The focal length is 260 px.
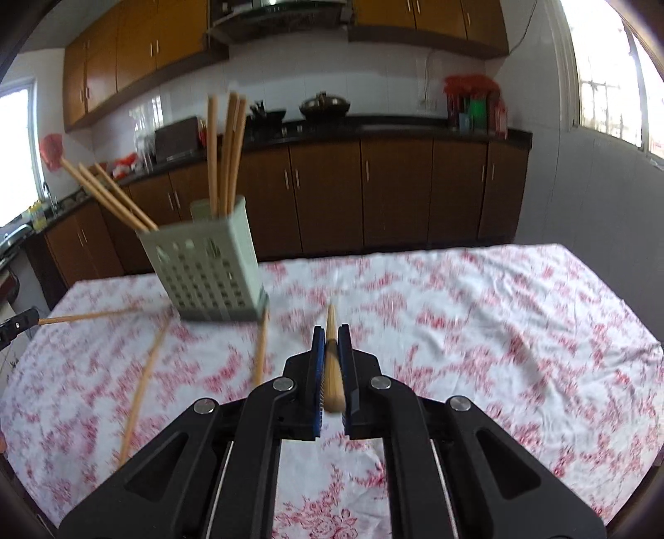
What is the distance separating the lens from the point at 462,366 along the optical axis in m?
0.230

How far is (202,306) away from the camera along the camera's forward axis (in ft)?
0.989

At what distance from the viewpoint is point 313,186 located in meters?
1.373

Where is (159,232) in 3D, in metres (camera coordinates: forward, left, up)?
(0.234, 0.188, 0.040)

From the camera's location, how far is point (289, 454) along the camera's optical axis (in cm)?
17.2

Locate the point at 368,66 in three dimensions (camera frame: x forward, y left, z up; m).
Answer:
(1.425, -0.269, 1.489)

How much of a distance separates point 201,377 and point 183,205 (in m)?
1.470

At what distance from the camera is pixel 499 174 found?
4.306 ft

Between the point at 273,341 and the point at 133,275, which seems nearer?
the point at 273,341

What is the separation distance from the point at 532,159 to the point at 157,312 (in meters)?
2.013

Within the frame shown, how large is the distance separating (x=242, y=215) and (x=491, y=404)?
0.324 meters

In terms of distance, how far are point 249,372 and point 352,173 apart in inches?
50.42

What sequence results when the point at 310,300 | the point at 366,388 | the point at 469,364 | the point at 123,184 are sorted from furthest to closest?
the point at 123,184
the point at 310,300
the point at 469,364
the point at 366,388

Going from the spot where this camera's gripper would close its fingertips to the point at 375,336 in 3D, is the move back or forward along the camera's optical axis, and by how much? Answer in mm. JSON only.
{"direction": "forward", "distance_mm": 154}

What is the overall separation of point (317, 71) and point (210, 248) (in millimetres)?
1848

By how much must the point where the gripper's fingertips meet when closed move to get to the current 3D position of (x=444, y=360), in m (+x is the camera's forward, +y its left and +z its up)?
(0.112, -0.119, -0.061)

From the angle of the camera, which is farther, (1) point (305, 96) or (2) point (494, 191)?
(1) point (305, 96)

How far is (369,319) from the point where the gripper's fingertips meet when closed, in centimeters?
18.4

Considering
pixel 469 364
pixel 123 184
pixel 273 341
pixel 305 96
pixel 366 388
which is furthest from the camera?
pixel 305 96

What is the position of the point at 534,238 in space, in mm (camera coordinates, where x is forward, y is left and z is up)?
(1346, -1393, 215)

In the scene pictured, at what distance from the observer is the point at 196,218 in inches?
11.46

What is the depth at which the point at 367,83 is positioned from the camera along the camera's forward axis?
4.926 feet

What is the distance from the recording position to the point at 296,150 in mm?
1260

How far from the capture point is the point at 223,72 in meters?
1.380

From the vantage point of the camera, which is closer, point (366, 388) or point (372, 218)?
point (366, 388)

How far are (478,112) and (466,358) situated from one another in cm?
191.6

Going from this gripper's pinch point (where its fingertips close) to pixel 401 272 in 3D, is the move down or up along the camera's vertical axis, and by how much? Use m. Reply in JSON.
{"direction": "up", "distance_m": 0.032}
